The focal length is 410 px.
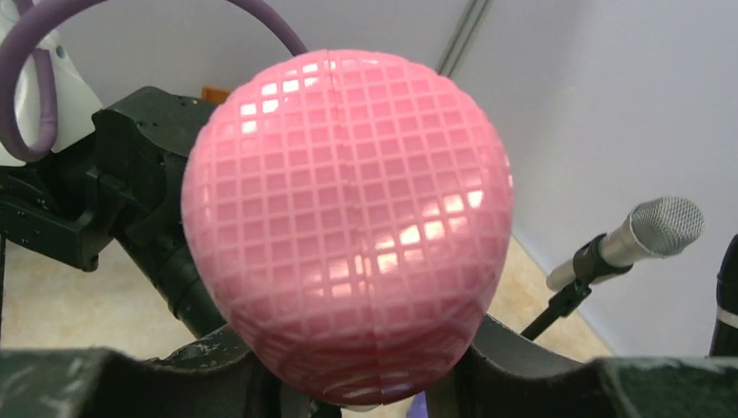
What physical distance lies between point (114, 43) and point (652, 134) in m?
0.773

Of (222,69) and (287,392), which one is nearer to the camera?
(287,392)

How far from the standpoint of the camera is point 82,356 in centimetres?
3.4

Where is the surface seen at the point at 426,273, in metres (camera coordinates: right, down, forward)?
(0.008, 0.009, 0.057)

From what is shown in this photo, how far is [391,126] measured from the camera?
64mm

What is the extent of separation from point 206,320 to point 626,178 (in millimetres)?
631

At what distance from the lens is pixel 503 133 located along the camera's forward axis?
793 mm

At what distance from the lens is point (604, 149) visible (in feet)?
2.101

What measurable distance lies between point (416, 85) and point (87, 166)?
0.247 meters

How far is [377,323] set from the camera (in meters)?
0.055

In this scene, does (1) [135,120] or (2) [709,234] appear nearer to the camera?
(1) [135,120]

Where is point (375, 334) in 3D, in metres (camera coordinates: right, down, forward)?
(0.001, 0.017, 0.055)

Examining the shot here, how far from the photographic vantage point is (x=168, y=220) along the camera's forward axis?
0.236m

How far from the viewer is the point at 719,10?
0.510m

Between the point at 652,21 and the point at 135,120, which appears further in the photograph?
the point at 652,21

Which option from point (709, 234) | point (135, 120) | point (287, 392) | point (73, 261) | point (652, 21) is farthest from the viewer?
point (652, 21)

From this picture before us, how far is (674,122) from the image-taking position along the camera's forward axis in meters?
0.559

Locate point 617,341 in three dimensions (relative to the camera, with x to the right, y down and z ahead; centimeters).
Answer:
(39.7, 21.1, 63.4)

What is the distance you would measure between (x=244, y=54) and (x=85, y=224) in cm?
49.9

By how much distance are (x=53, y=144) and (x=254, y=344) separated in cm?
23.2

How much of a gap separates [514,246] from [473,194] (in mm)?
718

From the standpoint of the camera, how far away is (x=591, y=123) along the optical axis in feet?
2.146

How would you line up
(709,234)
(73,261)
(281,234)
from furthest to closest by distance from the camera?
(709,234) → (73,261) → (281,234)
